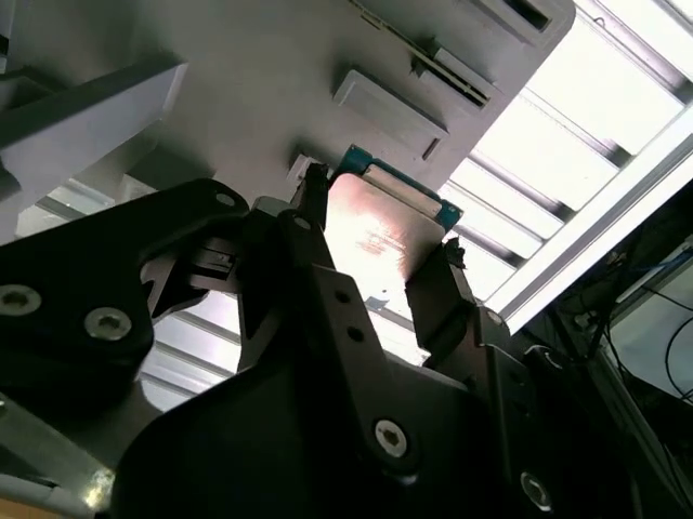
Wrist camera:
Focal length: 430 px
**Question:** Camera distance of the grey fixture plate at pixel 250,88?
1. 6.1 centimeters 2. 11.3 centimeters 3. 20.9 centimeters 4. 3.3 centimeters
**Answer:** 3

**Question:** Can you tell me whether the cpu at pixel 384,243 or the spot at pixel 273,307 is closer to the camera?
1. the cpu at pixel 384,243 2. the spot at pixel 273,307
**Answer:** 2

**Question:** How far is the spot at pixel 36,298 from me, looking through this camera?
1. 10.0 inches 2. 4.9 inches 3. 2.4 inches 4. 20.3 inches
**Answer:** 3

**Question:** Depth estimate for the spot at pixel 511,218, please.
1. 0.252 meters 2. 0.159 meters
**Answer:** 1

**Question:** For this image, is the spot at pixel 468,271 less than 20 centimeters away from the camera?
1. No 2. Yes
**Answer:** 1

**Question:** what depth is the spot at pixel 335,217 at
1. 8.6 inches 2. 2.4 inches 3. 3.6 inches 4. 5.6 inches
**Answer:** 4

